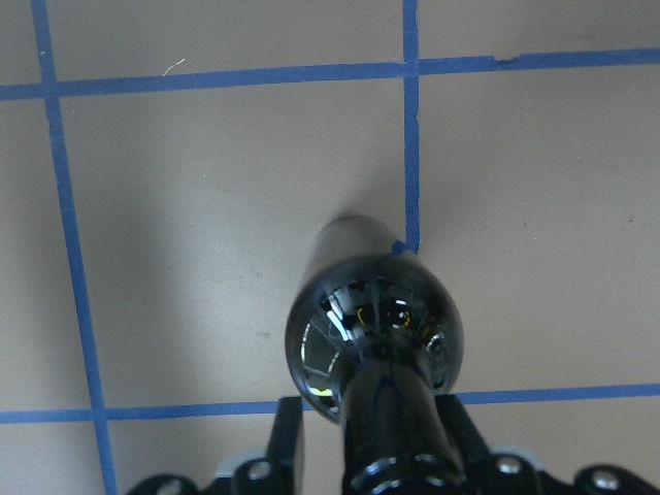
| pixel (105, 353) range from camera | 0.357 metres |
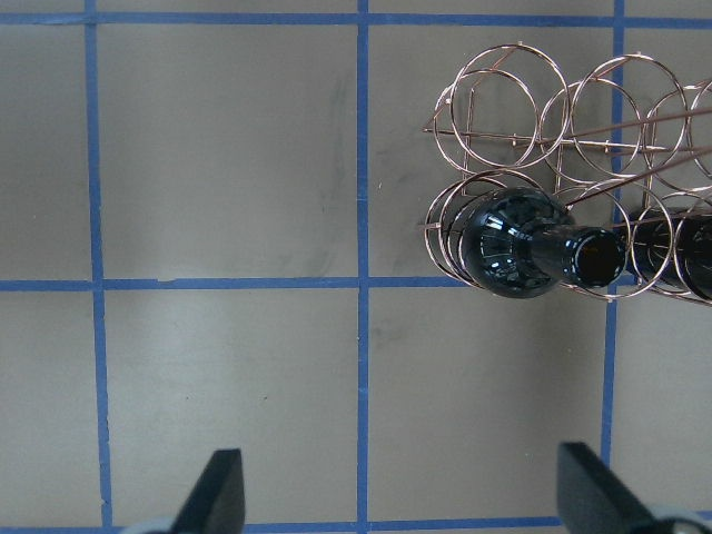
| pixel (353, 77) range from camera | 0.468 metres |
